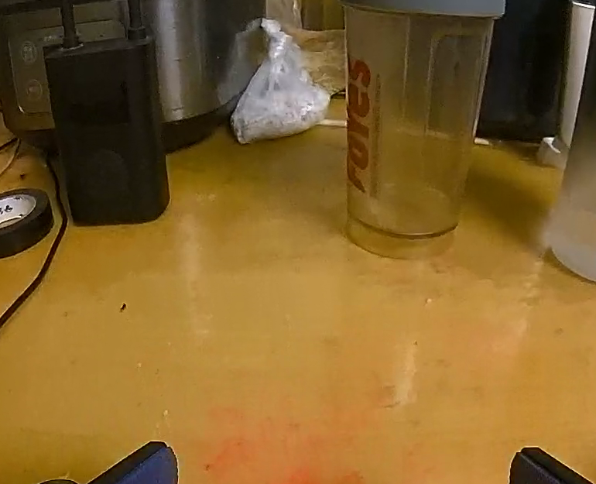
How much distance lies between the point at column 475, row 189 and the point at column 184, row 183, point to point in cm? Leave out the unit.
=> 22.9
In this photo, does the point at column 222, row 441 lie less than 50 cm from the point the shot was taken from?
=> yes
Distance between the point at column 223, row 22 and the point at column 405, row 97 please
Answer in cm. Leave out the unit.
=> 24.3
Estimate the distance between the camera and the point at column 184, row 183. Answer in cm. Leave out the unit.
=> 45.0
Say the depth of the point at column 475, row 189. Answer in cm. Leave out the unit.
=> 43.9
